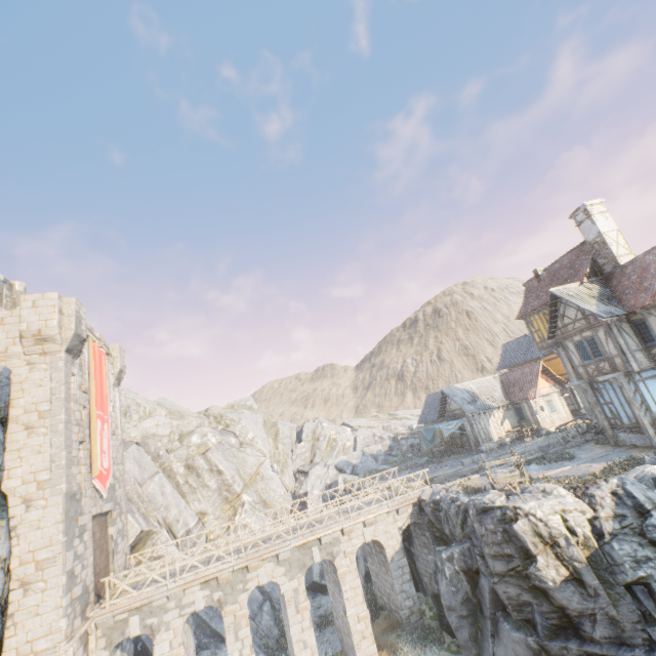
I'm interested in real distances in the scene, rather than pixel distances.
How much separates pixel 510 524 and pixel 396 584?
346 inches

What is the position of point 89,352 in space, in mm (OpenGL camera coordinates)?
(-13816, -1396, -19016)

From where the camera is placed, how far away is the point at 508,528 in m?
13.6

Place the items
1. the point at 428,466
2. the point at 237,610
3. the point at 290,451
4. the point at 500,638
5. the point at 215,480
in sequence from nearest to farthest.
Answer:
the point at 500,638 < the point at 237,610 < the point at 428,466 < the point at 215,480 < the point at 290,451

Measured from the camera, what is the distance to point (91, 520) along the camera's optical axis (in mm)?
16312

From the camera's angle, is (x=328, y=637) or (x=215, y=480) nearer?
(x=328, y=637)

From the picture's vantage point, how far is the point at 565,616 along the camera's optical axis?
1224 centimetres

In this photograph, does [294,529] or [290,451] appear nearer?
[294,529]

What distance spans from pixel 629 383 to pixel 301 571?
2074 cm

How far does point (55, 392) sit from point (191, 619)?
14.5m

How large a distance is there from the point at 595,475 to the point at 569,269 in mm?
14548

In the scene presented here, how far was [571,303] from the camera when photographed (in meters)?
20.7

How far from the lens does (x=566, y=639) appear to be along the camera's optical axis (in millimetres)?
12031

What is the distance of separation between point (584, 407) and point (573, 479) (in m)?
11.8

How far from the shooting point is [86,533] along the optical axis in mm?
15555

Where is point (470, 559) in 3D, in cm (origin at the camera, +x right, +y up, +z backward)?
(684, -1105, -1568)

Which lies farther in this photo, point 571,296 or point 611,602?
point 571,296

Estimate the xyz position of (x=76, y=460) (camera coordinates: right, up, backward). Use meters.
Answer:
(-12.00, -6.33, -15.64)

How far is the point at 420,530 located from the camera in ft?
68.2

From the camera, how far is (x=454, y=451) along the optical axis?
32.8 metres

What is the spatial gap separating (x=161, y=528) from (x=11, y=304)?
18986 millimetres

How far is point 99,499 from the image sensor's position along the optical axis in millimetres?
17688

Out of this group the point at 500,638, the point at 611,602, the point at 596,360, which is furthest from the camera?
the point at 596,360
